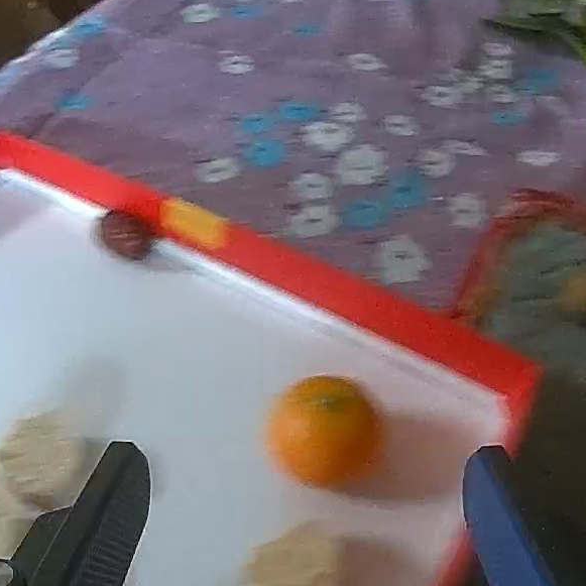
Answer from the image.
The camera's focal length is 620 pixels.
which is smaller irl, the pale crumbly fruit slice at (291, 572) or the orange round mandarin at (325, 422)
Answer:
pale crumbly fruit slice
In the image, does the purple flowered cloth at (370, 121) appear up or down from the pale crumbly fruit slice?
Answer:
up
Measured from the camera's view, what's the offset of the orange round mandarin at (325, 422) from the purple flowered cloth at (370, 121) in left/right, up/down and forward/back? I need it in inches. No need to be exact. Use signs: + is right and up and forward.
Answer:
[-1, -5, -6]
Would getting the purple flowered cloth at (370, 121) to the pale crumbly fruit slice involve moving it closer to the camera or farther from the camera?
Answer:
closer
